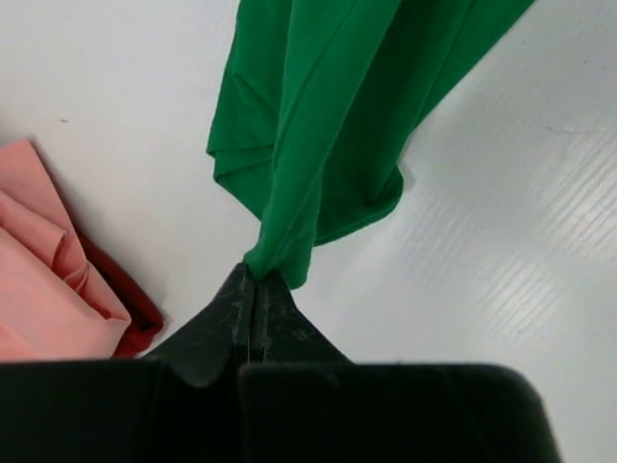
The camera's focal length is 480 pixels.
Q: Where along the depth axis is the spot at pixel column 241, row 27, counting from the camera in m?
A: 0.262
Q: From the camera, how far is the spot at pixel column 52, row 303 in m?
A: 0.300
Q: How far from the camera would you say the spot at pixel column 418, row 242 is in m?
A: 0.271
Q: Work out how far the spot at pixel column 537, row 369 is from the camera's viewpoint. I need it in m.
A: 0.272
Q: i need the depth for the spot at pixel column 606, row 446
I need it in m.
A: 0.272
Q: Quick one: depth of the spot at pixel column 470, row 448 in m?
A: 0.031
Q: Need depth of the spot at pixel column 576, row 205 from the camera. I need it in m.
A: 0.239
